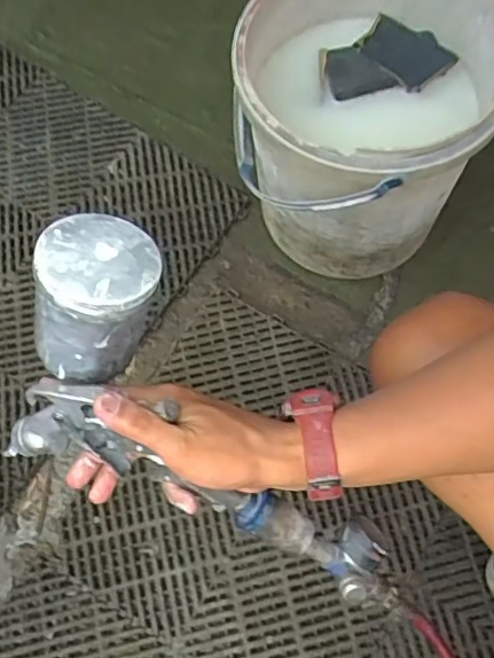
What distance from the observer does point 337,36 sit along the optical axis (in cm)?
74.5

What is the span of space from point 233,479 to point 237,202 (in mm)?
571

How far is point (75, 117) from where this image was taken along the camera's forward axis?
984 millimetres

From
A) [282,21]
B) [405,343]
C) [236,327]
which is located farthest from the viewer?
[236,327]

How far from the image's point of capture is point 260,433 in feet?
1.47

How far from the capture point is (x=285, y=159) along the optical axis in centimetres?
67.4

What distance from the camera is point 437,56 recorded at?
70.8 cm

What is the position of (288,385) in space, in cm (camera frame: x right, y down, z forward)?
(5.3, 7.3, 83.7)

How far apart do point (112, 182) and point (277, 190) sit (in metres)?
0.30

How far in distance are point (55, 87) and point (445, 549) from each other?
33.93 inches

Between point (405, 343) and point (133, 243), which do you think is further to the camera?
point (405, 343)

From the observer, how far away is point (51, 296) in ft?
1.33

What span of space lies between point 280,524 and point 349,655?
33.9cm

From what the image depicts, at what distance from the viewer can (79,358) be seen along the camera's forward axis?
44.6cm

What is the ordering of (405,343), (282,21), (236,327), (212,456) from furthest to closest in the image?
(236,327) → (282,21) → (405,343) → (212,456)

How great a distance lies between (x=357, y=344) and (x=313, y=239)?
161mm

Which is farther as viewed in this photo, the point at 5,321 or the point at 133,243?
the point at 5,321

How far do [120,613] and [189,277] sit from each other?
1.409 feet

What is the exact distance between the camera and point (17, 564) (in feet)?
2.63

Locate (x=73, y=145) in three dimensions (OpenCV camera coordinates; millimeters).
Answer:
(-258, -274, 969)

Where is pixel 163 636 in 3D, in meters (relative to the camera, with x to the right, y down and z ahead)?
(-0.096, 0.356, 0.761)

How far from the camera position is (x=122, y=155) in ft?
3.13

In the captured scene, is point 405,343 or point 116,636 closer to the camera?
point 405,343
